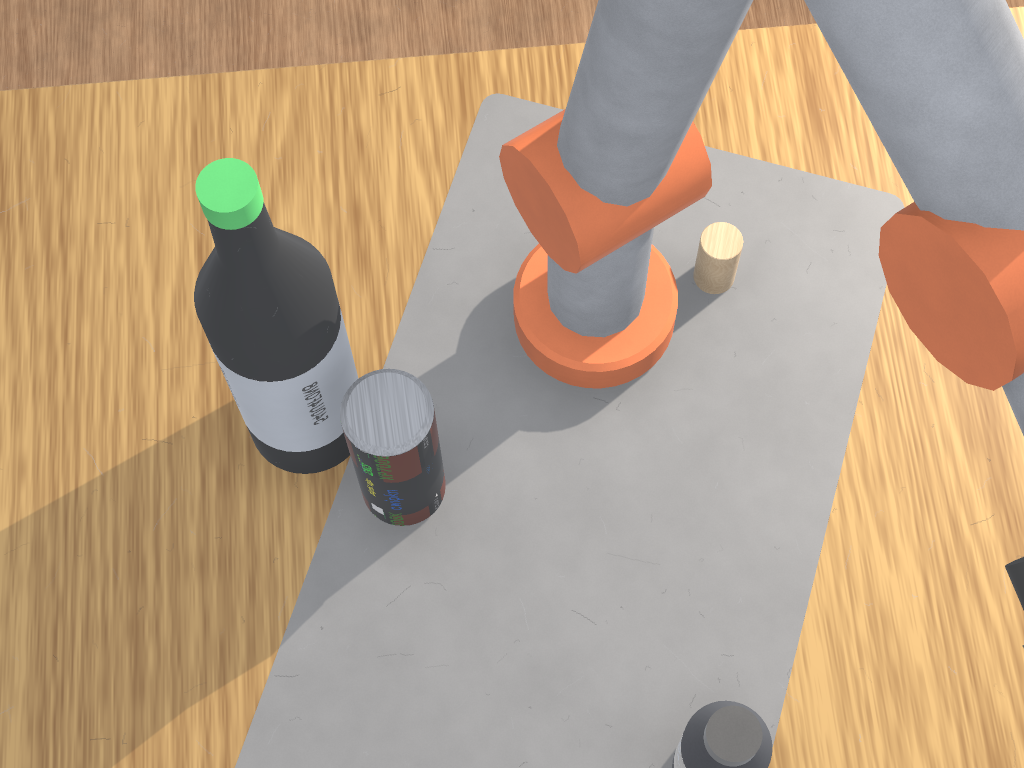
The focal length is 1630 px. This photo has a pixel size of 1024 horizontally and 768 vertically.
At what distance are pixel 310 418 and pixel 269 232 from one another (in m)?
0.175

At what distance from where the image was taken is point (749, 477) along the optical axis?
1.036 meters

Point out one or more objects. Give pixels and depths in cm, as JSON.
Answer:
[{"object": "cylinder", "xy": [718, 257], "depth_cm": 104.1}, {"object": "can", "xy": [394, 446], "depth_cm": 90.4}]

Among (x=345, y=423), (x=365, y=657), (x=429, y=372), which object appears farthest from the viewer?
(x=429, y=372)

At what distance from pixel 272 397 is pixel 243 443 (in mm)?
135

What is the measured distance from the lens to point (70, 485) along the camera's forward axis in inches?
40.97

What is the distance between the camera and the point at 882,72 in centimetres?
58.0

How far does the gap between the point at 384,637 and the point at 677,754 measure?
0.195 metres

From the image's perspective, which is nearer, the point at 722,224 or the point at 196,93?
the point at 722,224

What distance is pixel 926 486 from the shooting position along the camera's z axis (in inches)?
40.63

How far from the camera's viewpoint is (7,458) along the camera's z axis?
1048 mm

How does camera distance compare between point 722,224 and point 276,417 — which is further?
point 722,224

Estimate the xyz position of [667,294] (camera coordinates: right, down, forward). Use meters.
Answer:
(0.100, -0.058, 1.048)

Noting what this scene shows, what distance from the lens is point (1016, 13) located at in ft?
3.844

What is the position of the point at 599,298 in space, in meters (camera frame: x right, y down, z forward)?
(0.053, -0.052, 0.986)

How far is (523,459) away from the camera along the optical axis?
3.421ft

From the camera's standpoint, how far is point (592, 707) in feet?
3.214

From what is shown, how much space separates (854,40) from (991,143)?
0.215 feet
